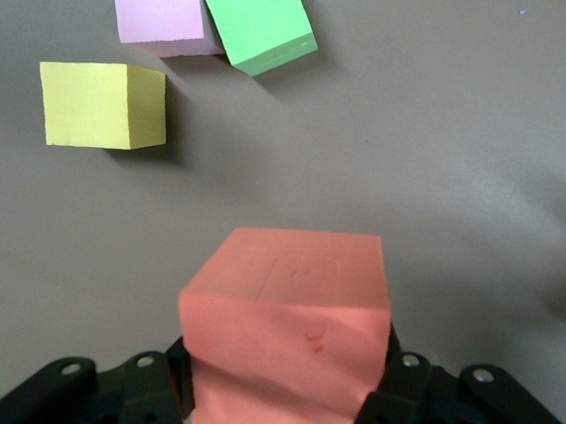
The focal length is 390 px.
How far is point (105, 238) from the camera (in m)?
0.35
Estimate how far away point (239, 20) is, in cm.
26.0
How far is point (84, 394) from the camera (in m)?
0.10
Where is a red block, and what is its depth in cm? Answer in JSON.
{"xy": [287, 330], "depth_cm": 11.1}
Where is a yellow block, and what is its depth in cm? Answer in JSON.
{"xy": [105, 105], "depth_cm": 27.2}
